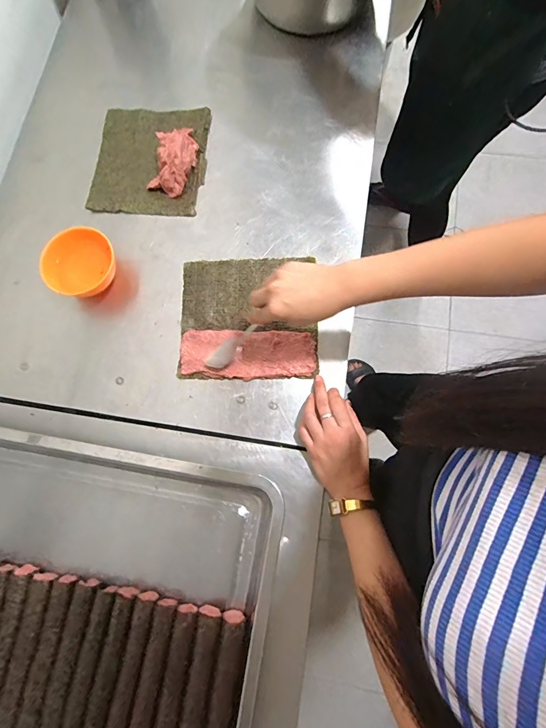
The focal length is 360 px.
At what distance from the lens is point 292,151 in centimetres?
58.9

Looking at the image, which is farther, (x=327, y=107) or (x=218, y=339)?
(x=327, y=107)

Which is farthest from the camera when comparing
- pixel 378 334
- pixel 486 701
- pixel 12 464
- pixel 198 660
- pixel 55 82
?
pixel 378 334

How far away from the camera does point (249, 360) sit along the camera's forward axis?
19.60 inches

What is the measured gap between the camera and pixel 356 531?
407mm

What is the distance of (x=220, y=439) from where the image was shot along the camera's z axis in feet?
1.611

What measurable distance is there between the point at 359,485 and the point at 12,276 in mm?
596

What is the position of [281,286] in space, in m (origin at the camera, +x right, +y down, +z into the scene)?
(0.010, -0.085, 0.391)

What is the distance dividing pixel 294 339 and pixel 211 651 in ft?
1.287

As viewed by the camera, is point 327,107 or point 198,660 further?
point 327,107

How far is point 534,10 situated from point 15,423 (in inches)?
37.80

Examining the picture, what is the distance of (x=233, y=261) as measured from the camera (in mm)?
543

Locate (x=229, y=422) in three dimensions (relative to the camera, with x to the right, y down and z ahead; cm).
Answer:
(-6.0, 8.0, 48.9)

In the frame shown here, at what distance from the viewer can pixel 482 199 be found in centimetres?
149.5

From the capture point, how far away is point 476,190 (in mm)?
1485

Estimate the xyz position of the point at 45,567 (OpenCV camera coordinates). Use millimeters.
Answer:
(-298, 266, 468)

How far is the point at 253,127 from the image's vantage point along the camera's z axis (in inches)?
23.71

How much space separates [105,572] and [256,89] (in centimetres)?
79.7

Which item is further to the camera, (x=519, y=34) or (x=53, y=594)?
(x=519, y=34)

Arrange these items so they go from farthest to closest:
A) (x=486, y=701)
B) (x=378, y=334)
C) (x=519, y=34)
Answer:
(x=378, y=334), (x=519, y=34), (x=486, y=701)

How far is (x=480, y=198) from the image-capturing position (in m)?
1.490

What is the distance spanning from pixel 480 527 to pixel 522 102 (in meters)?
0.789

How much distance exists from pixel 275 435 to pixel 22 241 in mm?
495
